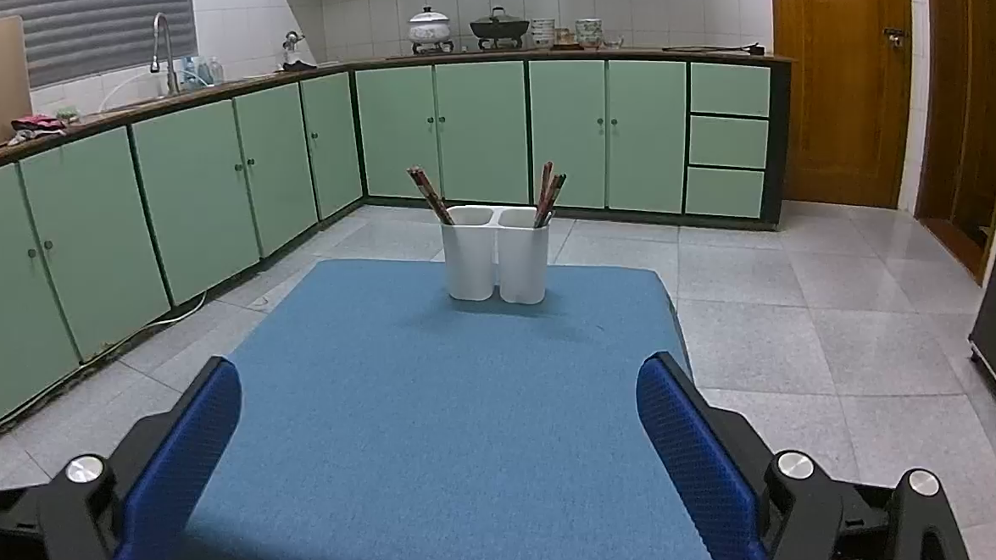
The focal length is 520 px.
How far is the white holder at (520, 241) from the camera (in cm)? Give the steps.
Real size ≈ 14.1 cm
Edge pixels: (522, 207), (522, 303)
Size in the image = 303 - 207 = 96 px
Distance = focal length * real size / size in the image = 520 * 14.1 / 96 = 76.4 cm
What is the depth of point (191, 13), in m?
2.289
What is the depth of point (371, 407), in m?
0.550
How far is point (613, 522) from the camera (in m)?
0.367
